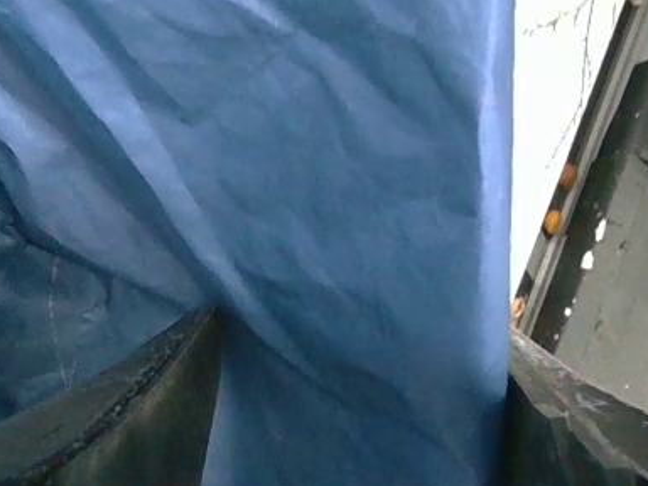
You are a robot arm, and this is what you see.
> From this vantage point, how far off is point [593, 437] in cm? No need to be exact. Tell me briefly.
Estimated at 8 cm.
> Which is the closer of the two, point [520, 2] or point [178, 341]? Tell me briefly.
Point [178, 341] is the nearer one.
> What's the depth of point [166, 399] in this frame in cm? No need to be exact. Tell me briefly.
It's roughly 11 cm from the lens.
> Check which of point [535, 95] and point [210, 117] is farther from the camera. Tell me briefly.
Point [535, 95] sits farther back.
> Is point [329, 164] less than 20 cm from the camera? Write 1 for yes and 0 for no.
1
